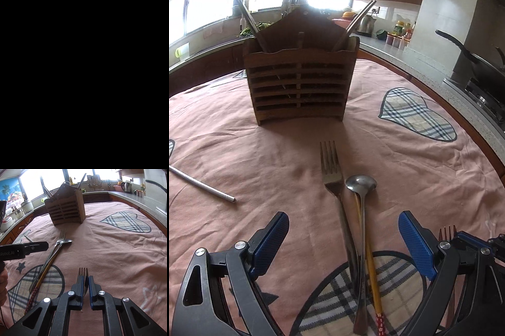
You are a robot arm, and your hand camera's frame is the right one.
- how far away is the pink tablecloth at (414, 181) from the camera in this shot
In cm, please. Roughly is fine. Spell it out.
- Nineteen centimetres.
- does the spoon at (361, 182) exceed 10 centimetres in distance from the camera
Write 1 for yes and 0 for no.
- 1
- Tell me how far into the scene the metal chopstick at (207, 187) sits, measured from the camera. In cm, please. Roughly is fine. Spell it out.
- Fourteen centimetres.
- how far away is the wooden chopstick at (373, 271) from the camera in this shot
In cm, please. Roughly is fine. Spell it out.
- Twelve centimetres.
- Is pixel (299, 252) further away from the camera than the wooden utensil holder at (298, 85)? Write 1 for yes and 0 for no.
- 0
